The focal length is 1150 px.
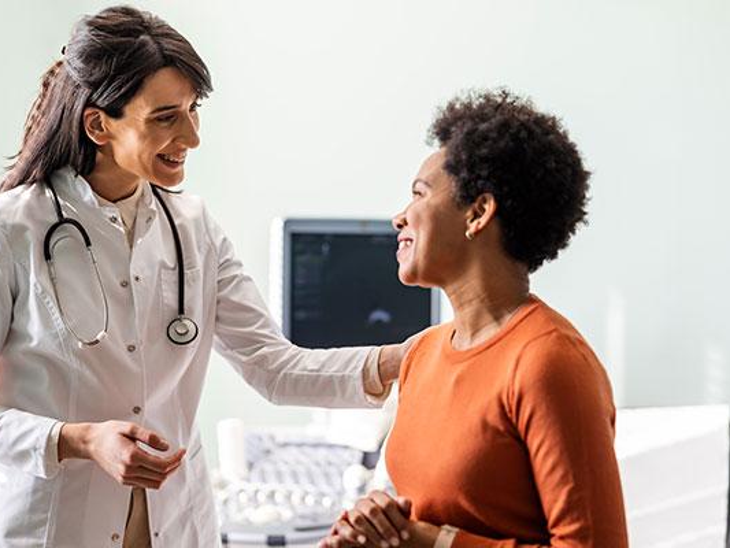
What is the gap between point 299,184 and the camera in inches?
124

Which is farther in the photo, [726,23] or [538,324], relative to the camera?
[726,23]

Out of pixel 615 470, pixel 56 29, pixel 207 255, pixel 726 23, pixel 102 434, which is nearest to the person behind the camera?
pixel 615 470

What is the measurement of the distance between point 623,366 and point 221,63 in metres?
1.39

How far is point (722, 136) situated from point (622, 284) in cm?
42

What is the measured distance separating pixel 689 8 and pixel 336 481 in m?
1.39

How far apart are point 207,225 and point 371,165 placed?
132 centimetres

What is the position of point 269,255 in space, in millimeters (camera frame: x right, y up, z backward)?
(-266, 51, -3185)

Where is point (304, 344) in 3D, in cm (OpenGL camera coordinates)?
(-15, -17, -281)

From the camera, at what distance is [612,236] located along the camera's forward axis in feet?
9.19

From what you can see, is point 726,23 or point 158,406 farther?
point 726,23

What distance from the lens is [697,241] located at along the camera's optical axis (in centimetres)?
273

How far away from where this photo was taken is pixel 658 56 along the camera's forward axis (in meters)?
2.76

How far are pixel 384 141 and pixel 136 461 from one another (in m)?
1.82

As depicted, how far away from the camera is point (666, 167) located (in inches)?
108

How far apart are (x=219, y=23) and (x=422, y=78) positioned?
0.63 m

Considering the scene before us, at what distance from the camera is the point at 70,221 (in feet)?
5.11

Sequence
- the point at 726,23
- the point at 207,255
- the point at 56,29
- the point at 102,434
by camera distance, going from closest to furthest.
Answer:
the point at 102,434
the point at 207,255
the point at 726,23
the point at 56,29

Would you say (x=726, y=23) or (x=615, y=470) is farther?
(x=726, y=23)

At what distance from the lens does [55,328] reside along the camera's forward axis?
153 centimetres

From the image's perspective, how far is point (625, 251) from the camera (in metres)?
2.79

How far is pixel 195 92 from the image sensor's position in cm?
161

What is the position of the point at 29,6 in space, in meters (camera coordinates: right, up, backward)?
(-0.90, 0.72, -3.09)
